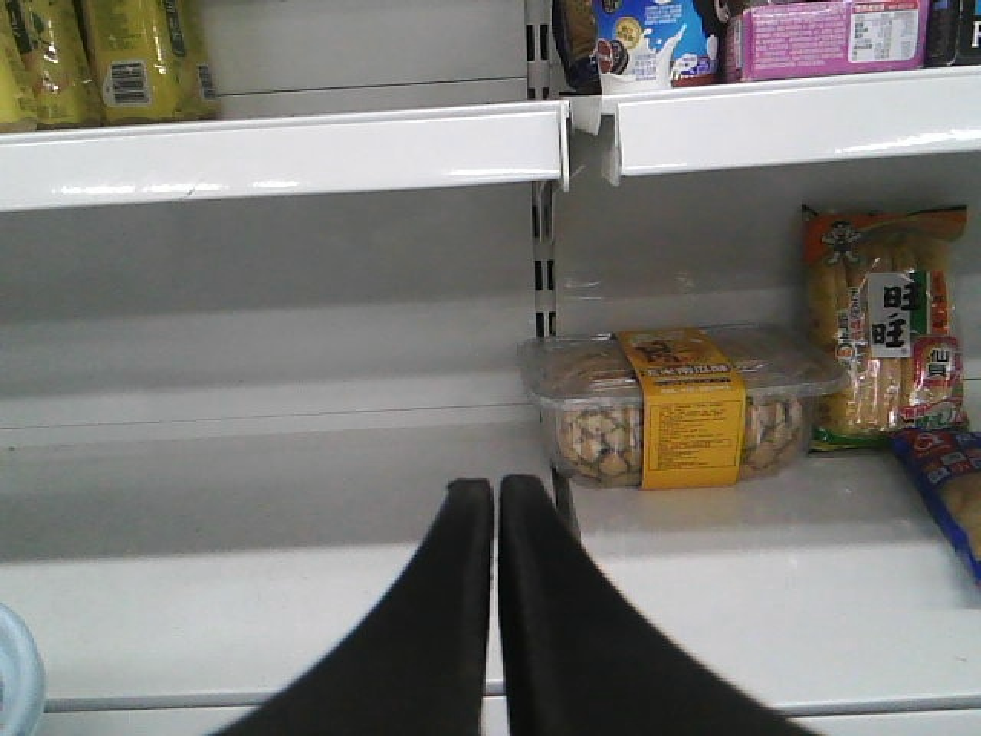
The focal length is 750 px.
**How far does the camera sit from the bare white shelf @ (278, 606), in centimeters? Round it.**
49 centimeters.

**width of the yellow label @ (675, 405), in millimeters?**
76 millimeters.

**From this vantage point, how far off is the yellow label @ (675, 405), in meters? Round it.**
0.55 meters.

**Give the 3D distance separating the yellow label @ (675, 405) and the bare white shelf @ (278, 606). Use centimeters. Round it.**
30 centimeters.

